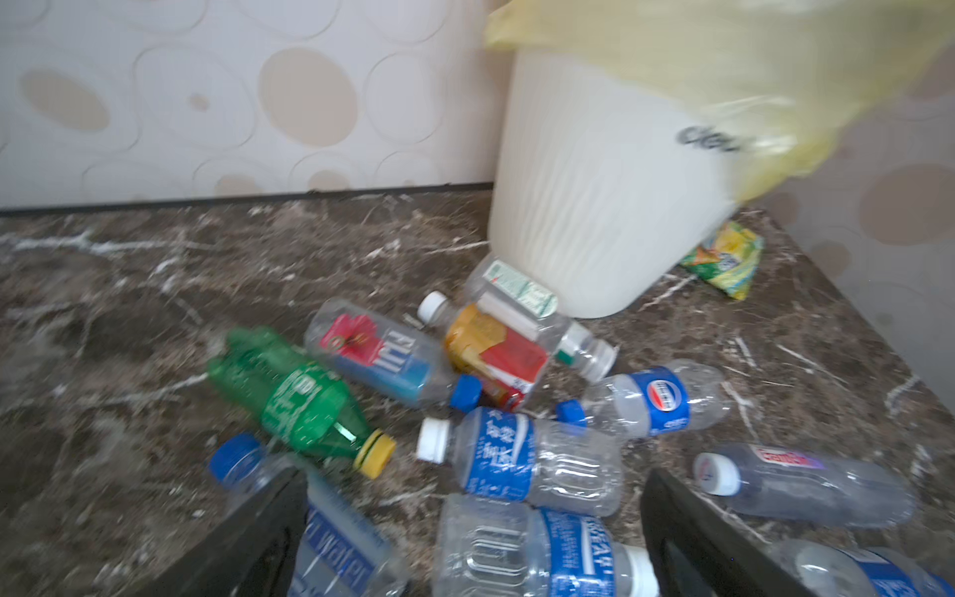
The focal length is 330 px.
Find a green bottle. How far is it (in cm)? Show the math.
Position in the image: (296, 396)
Opposite edges: (227, 349), (386, 463)
Apparent size = √((386 − 227)² + (463 − 349)²) = 196 px
Actual size ≈ 15.5 cm
Depth = focal length × actual size / apparent size = 330 × 15.5 / 196 = 26.1 cm
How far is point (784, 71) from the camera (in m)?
0.17
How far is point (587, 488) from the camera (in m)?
0.25
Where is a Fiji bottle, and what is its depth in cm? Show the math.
Position in the image: (383, 355)
Opposite edges: (311, 322), (478, 398)
Apparent size = √((478 − 311)² + (398 − 322)²) = 183 px
Actual size ≈ 16.2 cm
Depth = focal length × actual size / apparent size = 330 × 16.2 / 183 = 29.2 cm
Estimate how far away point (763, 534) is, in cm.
30.8
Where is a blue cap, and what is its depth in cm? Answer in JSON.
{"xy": [465, 394], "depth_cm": 29.3}
